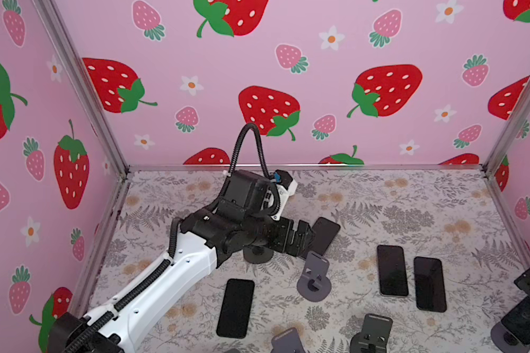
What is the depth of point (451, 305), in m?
0.940
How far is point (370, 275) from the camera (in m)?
0.993
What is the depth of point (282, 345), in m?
0.780
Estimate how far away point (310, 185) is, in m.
1.193
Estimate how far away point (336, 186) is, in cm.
119.4
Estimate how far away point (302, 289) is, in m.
0.966
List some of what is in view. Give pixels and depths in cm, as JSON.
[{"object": "far right grey stand", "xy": [500, 335], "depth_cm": 89.9}, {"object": "middle grey round stand", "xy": [315, 284], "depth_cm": 91.6}, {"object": "dark front right stand", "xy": [369, 347], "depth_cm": 82.5}]
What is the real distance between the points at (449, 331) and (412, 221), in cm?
32.1
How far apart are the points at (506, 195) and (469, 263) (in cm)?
34.2
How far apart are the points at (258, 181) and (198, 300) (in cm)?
45.7
